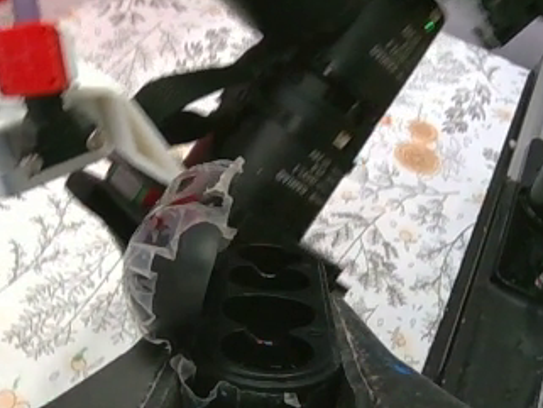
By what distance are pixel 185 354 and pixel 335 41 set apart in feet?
0.50

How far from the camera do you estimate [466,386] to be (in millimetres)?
414

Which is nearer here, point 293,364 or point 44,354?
point 293,364

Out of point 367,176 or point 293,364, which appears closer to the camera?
point 293,364

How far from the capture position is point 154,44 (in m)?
0.60

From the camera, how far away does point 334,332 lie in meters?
0.11

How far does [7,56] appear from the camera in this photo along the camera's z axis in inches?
6.95

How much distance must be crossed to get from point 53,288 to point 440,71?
449 millimetres

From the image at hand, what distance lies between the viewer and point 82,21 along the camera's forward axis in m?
0.60

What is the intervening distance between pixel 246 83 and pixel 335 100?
3.6 cm

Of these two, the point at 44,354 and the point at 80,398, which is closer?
the point at 80,398

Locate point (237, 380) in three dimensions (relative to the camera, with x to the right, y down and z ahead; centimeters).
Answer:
(-0.5, 2.5, 9.5)

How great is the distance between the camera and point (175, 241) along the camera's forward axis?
10.0 cm

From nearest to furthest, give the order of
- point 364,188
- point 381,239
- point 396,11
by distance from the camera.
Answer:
point 396,11 → point 381,239 → point 364,188

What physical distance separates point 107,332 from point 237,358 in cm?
30.1

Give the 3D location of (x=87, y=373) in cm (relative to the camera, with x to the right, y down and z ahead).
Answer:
(-10.3, 9.4, 36.6)

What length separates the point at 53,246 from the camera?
42.1 cm

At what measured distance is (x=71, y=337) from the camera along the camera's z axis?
37.8cm

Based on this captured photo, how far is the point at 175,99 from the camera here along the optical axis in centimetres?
23.9

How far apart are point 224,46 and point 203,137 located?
387 mm

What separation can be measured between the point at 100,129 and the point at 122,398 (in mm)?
125

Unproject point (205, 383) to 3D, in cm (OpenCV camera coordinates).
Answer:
(-1.0, 2.7, 9.8)

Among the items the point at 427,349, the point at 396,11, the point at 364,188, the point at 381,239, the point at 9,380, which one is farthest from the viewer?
the point at 364,188
